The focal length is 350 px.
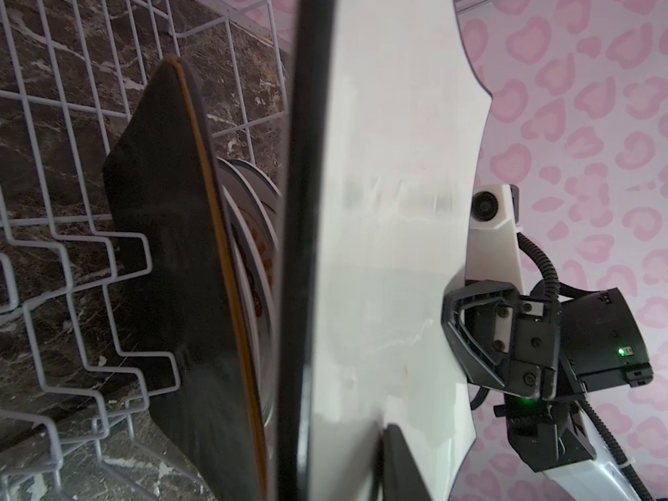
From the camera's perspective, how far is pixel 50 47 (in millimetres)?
281

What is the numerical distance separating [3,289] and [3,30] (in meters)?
0.176

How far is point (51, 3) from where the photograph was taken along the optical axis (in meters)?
0.293

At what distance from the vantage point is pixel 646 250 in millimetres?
607

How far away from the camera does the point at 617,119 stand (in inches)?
23.07

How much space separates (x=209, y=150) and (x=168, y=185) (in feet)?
0.166

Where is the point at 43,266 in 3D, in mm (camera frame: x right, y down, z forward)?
(-215, 11, 266)

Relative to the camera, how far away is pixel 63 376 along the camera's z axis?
0.269 metres

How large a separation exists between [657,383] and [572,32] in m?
0.625

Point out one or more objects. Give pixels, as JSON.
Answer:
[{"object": "dark brown plate", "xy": [174, 284]}]

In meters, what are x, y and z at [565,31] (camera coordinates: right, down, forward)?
(0.406, -0.357, 0.589)

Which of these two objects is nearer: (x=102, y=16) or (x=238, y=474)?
(x=238, y=474)

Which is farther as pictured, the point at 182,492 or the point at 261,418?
the point at 182,492

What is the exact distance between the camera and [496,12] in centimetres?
62.2

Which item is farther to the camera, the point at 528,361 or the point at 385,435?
the point at 528,361

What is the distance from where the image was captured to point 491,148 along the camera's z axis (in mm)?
674

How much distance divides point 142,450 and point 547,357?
33.5cm

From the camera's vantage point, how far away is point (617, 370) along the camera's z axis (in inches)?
10.34
